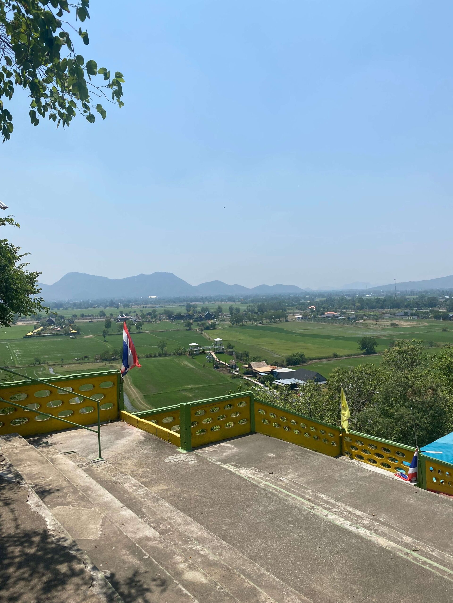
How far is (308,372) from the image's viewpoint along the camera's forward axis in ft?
188

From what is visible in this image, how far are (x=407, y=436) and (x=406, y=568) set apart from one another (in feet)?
56.7

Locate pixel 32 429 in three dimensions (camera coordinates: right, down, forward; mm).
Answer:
(-3764, 2484, 7523)

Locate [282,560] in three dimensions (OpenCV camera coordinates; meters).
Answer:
(0.59, 2.72, 4.04)

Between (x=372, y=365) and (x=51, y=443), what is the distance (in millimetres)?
27516

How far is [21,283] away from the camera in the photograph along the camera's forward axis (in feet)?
41.4

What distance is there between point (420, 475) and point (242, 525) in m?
4.78

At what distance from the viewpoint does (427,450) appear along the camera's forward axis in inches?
407

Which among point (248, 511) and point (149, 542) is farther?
point (248, 511)

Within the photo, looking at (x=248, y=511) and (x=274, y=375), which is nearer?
(x=248, y=511)

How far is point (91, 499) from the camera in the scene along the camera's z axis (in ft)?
14.5

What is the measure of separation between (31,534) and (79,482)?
163 cm

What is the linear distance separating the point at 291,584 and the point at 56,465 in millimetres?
3626

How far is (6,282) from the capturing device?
12172mm

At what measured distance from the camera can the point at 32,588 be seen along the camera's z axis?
105 inches

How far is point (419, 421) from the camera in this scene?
1872cm

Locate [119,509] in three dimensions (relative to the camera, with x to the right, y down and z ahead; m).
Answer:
(-1.16, 2.26, 4.20)

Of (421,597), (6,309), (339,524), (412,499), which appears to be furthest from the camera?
(6,309)

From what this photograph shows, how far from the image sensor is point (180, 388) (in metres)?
53.4

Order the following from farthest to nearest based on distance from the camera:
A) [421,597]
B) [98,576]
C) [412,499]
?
[412,499] > [421,597] > [98,576]

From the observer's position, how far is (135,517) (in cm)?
405

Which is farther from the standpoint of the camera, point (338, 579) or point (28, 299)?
point (28, 299)

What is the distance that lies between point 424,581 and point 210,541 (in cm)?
212
